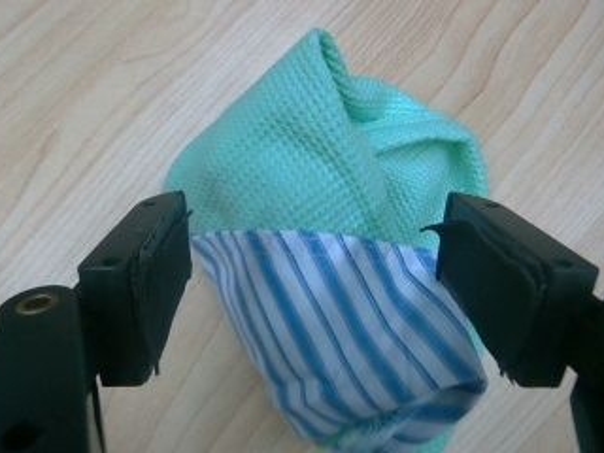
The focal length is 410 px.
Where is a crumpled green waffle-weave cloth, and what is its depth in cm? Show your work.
Location: (329, 150)
Opposite edges: (240, 97), (393, 240)
Size in the image = √((393 − 240)² + (240 − 97)²) = 209 px
True size ≈ 6.7 cm
Depth = focal length × true size / size in the image = 410 × 6.7 / 209 = 13.1 cm
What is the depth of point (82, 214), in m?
0.171
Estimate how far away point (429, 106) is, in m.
0.174
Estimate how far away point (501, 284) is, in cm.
8.1
